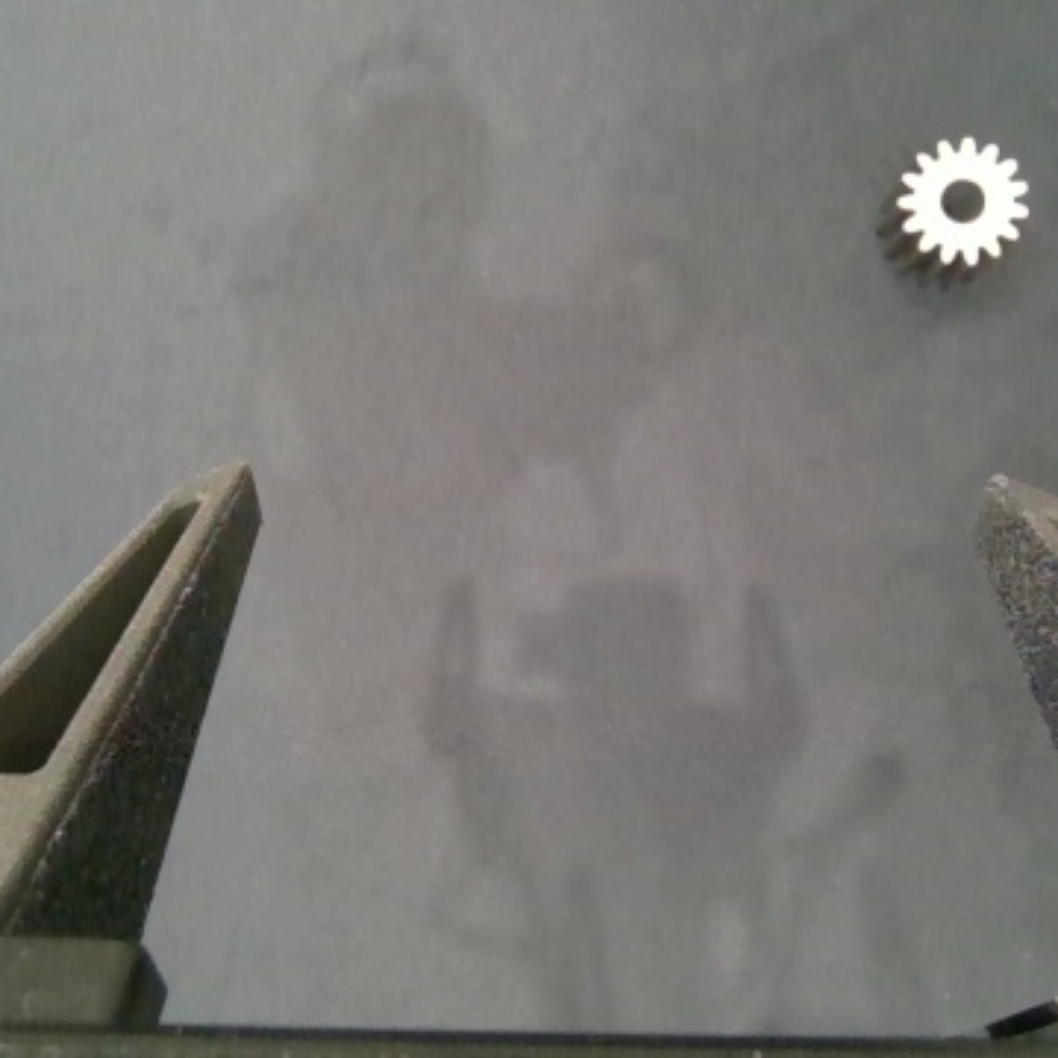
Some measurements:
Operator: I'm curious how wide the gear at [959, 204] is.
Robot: 39 mm
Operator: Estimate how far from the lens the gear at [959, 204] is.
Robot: 327 mm
